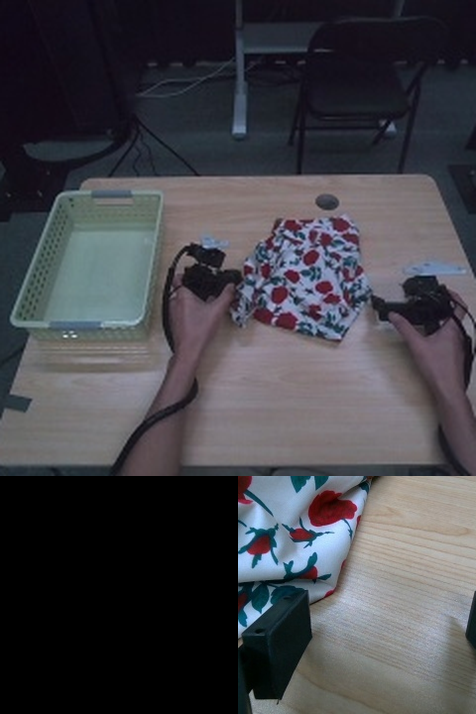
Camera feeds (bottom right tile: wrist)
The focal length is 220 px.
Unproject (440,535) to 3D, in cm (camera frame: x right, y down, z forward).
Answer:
(5.2, -3.6, 13.0)

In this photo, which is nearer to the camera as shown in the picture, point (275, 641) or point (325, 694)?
point (275, 641)

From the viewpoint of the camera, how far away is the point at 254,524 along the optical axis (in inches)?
3.87

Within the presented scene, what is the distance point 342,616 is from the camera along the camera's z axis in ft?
0.365

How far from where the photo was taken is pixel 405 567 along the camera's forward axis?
0.399 ft

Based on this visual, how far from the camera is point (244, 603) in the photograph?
0.111m

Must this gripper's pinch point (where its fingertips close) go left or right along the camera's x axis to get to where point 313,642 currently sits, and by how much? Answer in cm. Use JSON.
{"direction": "left", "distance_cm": 3.5}

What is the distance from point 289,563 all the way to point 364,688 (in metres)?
0.068

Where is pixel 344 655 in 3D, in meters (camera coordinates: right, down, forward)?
(-0.006, 0.029, 0.102)

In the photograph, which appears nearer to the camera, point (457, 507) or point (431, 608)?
point (431, 608)

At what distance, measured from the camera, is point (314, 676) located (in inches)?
3.88

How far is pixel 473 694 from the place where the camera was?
0.090m

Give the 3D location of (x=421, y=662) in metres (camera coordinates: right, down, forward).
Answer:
(0.030, 0.031, 0.098)

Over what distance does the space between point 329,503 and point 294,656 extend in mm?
97

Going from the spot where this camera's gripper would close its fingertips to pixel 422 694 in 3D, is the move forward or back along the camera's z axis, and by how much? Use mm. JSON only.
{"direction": "back", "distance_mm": 20}

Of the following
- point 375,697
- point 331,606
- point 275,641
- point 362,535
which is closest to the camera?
point 275,641

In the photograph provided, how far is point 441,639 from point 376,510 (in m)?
0.093

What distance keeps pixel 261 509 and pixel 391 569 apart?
0.071 metres

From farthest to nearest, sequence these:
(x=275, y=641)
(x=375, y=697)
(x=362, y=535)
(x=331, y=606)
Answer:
1. (x=362, y=535)
2. (x=331, y=606)
3. (x=375, y=697)
4. (x=275, y=641)

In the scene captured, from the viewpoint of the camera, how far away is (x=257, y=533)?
9.9 cm

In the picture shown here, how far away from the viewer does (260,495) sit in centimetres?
10.5

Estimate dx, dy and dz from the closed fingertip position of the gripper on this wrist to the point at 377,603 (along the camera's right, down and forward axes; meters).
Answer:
(-0.004, -0.002, 0.001)

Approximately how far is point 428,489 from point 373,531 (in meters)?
0.056

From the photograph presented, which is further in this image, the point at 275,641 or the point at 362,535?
the point at 362,535

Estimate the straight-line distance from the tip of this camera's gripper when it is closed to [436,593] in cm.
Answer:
2.9

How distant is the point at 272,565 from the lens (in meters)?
0.101

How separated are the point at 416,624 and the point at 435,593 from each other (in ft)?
0.069
